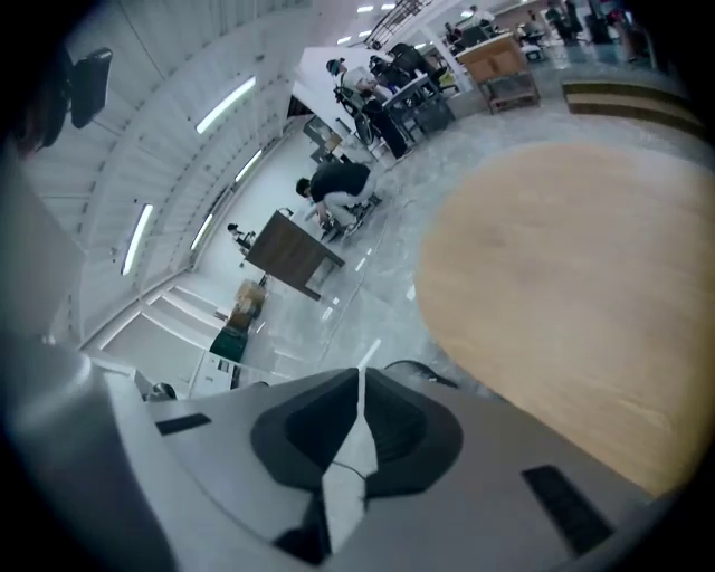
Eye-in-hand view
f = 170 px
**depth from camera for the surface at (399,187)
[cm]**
Approximately 161.8 cm.

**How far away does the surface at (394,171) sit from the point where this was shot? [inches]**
About 77.7 in from the camera.

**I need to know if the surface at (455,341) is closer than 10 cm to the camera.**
no

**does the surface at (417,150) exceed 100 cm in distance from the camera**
yes

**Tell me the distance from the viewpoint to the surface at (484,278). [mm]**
About 203 mm from the camera.

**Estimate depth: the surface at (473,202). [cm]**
It's 27.1 cm away.

